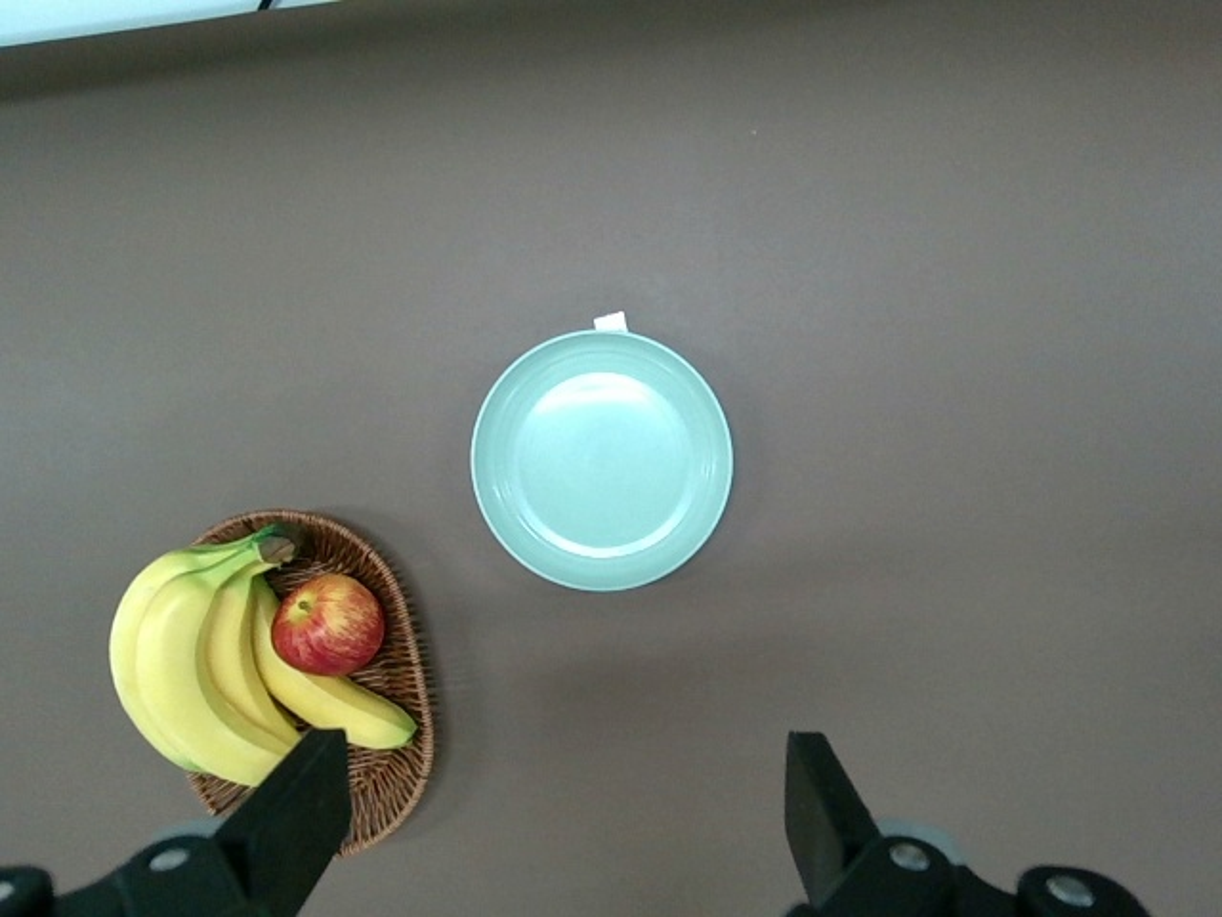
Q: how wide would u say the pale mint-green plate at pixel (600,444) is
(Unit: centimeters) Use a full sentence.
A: The pale mint-green plate at pixel (600,444) is approximately 19.7 centimeters in width.
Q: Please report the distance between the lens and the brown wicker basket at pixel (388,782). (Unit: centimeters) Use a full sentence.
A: From where the picture was taken, the brown wicker basket at pixel (388,782) is about 59.1 centimeters away.
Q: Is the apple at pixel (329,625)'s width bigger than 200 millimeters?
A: no
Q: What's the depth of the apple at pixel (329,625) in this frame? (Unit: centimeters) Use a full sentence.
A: From where the picture was taken, the apple at pixel (329,625) is about 53.1 centimeters away.
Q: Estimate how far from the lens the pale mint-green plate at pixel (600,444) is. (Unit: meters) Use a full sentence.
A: From where the picture was taken, the pale mint-green plate at pixel (600,444) is about 0.577 meters away.
